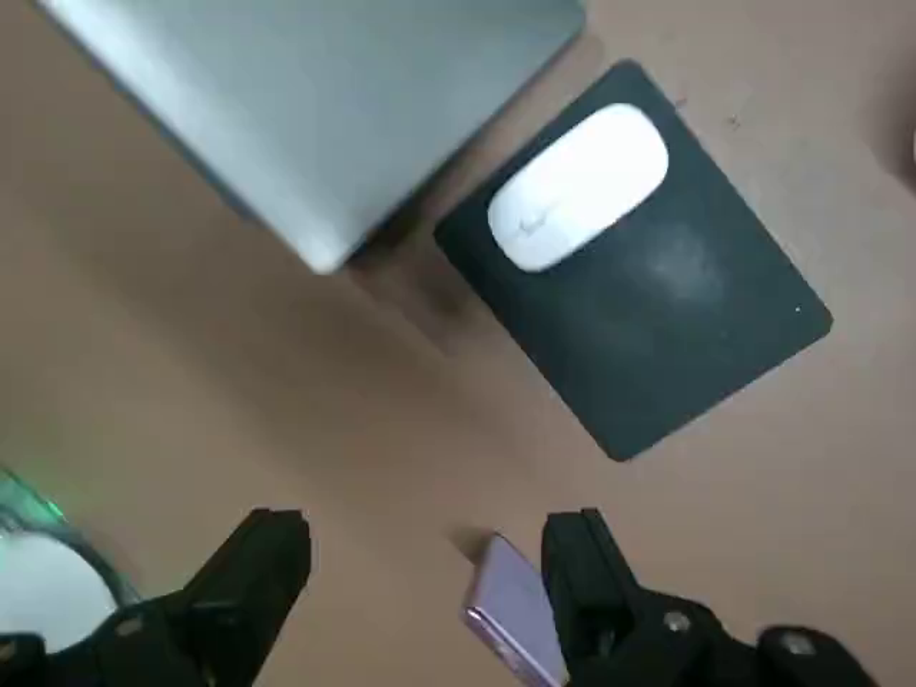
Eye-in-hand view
I'm curious how wide the white mouse seen at (581, 186) is. Answer in centimetres.
5.8 cm.
Let me know the depth of the closed laptop seen at (315, 100). Answer in centimetres.
29.8 cm.
What does the white mouse seen at (581, 186) measure lengthwise? Answer in centimetres.
11.1 cm.
